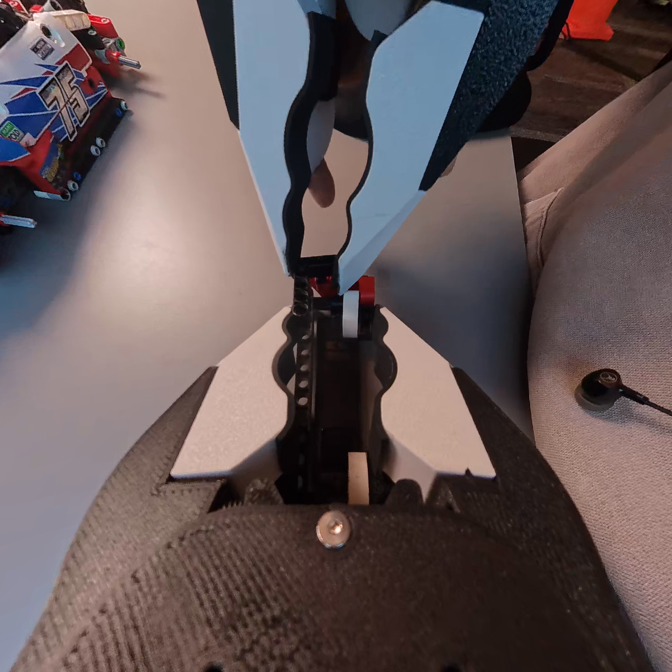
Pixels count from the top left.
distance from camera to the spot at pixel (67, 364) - 0.14m
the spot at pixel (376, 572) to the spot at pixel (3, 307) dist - 0.22m
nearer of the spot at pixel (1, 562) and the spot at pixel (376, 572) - the spot at pixel (376, 572)
